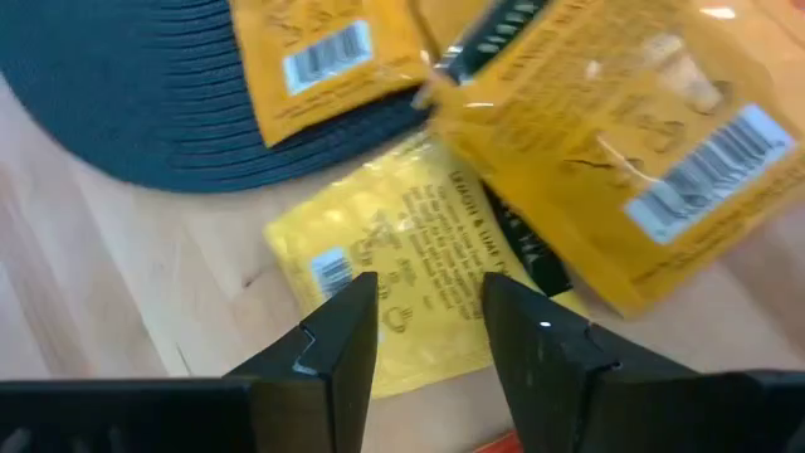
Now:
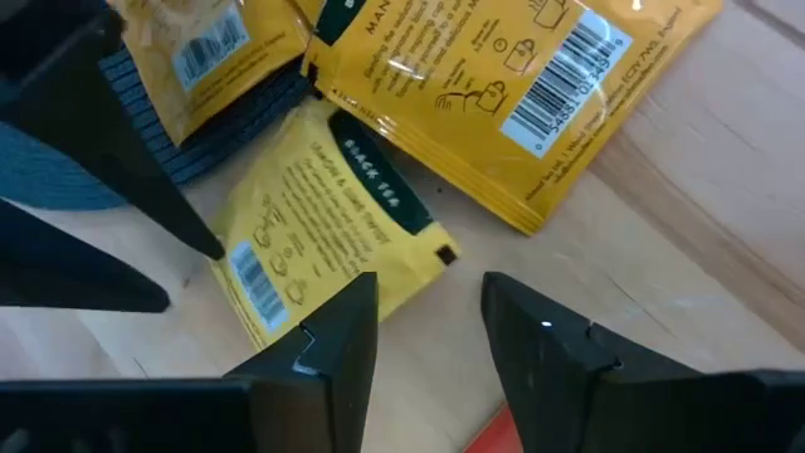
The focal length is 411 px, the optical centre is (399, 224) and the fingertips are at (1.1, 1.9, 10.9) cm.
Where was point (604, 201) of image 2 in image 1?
[726, 299]
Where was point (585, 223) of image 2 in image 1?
[699, 316]
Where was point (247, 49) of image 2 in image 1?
[365, 67]
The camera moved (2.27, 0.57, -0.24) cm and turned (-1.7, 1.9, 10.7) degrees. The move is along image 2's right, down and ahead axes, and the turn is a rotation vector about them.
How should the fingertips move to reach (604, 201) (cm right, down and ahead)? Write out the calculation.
Same point in image 1: (726, 299)
Lens distortion: small
Without the rotation = (726, 299) rotated by (1.7, -1.9, -10.7) degrees = (710, 226)
Shift in x = 710 - 604 = 106 px
Pixels from centre = 710 - 399 = 311 px
Depth = (focal length · move right - pixels from centre · move ahead) / shift = (411 · 2.27 - 311 · (-0.24)) / 106 = (932.97 - (-74.64)) / 106 = 1007.61 / 106 = 9.5 cm
Right of the camera = (x - centre x) · depth / focal length = (604 - 399) · 9.5 / 411 = 4.7 cm
Down from the camera = (y - centre y) · depth / focal length = (201 - 224) · 9.5 / 411 = -0.5 cm
Offset = (right, down, depth) - fingertips = (4.7, -0.5, 9.5) - (1.1, 1.9, 10.9) = (3.6, -2.4, -1.4) cm
Would closing now pinch that exact spot? no
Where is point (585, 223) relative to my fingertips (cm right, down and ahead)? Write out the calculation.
Same point in image 1: (699, 316)
Lens distortion: small
Without the rotation = (699, 316) rotated by (1.7, -1.9, -10.7) degrees = (688, 247)
Shift in x = 688 - 585 = 103 px
Pixels from centre = 688 - 399 = 289 px
Depth = (focal length · move right - pixels from centre · move ahead) / shift = (411 · 2.27 - 289 · (-0.24)) / 103 = (932.97 - (-69.36)) / 103 = 1002.33 / 103 = 9.7 cm
Right of the camera = (x - centre x) · depth / focal length = (585 - 399) · 9.7 / 411 = 4.4 cm
Down from the camera = (y - centre y) · depth / focal length = (223 - 224) · 9.7 / 411 = 0.0 cm
Offset = (right, down, depth) - fingertips = (4.4, 0.0, 9.7) - (1.1, 1.9, 10.9) = (3.3, -1.9, -1.2) cm
Would closing now pinch that exact spot? no
